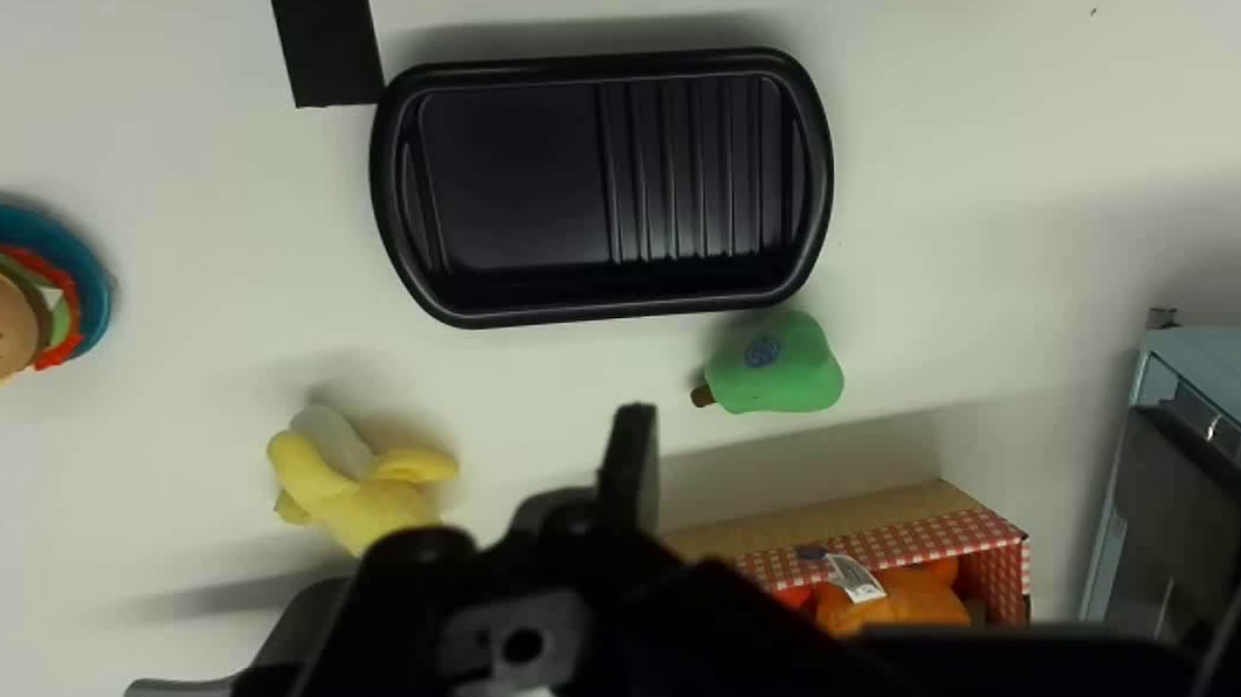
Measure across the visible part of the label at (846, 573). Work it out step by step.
Actual span ≈ 3.9 cm
Edges: (825, 556), (876, 599)
Span in the image = sqrt((876 - 825)^2 + (599 - 556)^2) = 67 px
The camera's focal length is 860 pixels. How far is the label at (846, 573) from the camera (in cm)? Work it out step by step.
Depth = focal length * actual span / span in the image = 860 * 3.9 / 67 = 50.1 cm
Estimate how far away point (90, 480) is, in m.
0.55
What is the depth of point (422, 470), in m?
0.55
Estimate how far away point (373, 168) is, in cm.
47.2
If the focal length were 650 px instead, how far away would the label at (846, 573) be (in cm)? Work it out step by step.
Depth = focal length * actual span / span in the image = 650 * 3.9 / 67 = 37.8 cm
